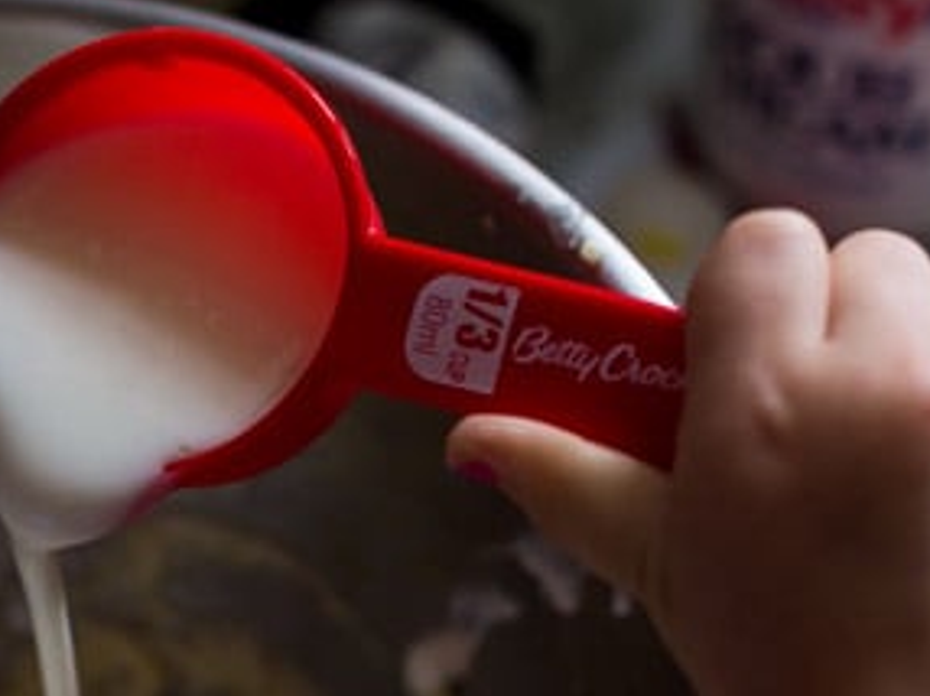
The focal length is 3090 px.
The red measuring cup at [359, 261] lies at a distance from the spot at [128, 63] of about 2 inches.
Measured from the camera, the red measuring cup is 18 inches away.
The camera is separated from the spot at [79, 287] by 19 inches.
